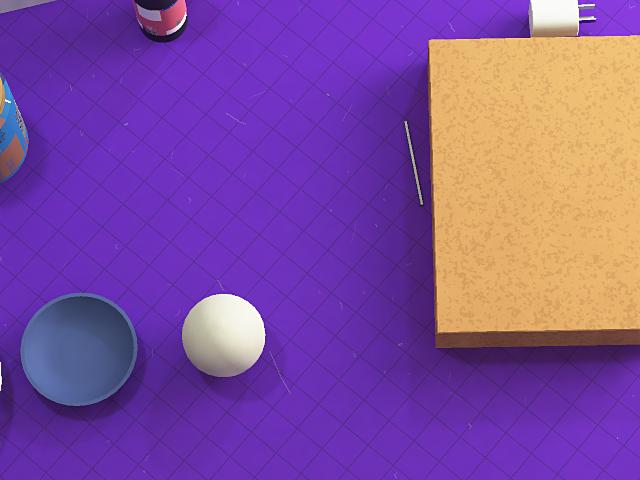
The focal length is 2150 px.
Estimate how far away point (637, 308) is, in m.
1.709
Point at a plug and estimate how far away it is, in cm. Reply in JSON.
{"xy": [556, 18], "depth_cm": 180.5}
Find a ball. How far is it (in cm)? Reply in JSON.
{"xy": [223, 335], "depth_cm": 169.0}
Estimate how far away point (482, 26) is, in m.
1.838
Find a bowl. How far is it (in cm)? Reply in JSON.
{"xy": [79, 349], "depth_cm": 175.3}
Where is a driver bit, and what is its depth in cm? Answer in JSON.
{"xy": [413, 163], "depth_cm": 179.7}
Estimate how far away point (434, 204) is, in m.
1.740
